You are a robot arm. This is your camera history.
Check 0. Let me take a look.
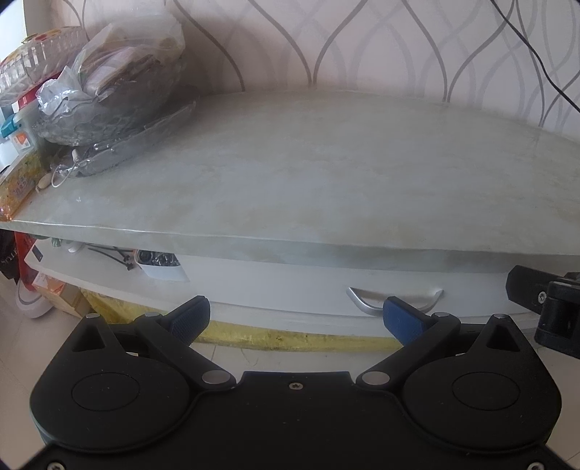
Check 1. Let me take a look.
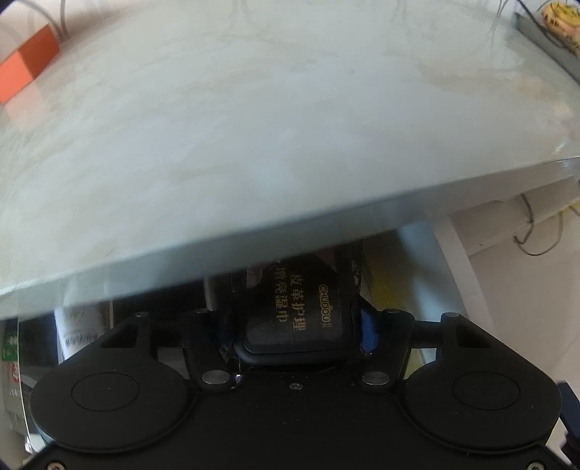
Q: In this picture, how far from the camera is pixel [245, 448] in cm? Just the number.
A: 4.0
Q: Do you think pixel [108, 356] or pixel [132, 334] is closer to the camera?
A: pixel [108, 356]
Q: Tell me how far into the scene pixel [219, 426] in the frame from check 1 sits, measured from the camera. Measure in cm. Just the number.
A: 4.5
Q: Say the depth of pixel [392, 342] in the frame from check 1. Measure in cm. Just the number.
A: 8.3
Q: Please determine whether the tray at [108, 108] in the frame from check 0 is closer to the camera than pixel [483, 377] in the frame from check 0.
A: no
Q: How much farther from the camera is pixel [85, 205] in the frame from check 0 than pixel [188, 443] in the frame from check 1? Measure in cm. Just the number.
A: 20.4
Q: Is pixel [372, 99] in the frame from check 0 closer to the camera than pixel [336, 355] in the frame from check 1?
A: no
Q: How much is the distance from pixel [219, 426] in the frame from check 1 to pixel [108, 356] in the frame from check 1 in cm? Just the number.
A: 4.2
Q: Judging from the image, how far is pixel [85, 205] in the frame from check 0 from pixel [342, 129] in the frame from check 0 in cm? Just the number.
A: 31.6
